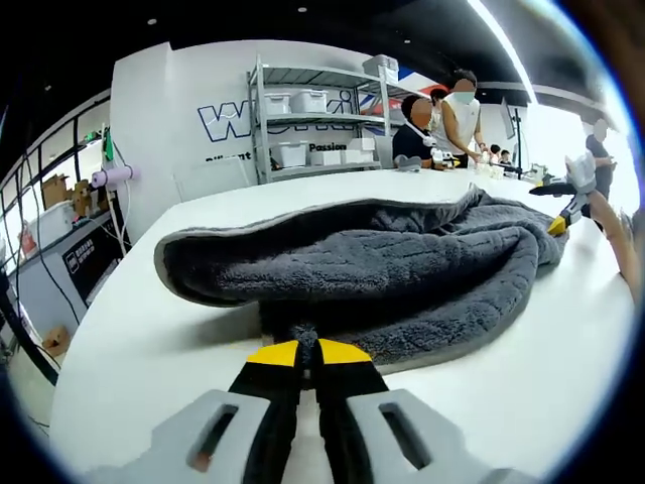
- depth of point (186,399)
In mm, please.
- The camera is 81 millimeters from point (186,399).
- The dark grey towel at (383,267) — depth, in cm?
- The camera is 12 centimeters from the dark grey towel at (383,267).
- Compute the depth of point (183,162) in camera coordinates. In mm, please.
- Its depth is about 1863 millimeters.
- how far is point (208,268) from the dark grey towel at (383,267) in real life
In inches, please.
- About 4 inches.
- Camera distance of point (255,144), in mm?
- About 2167 millimeters from the camera.
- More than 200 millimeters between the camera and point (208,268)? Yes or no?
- no
